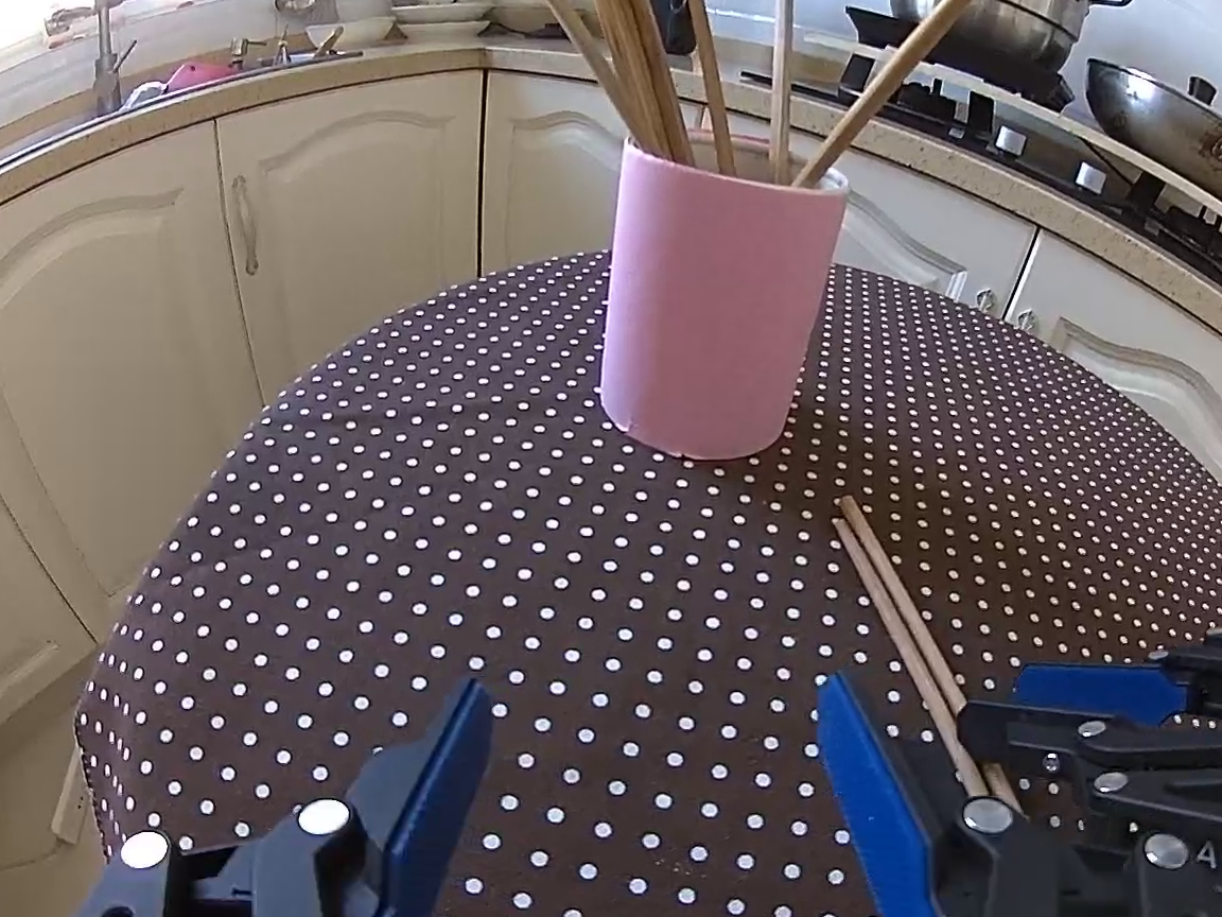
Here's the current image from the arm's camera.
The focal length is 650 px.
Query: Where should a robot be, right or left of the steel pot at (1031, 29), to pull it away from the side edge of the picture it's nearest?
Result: Left
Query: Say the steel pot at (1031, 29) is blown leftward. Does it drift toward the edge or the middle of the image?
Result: The middle
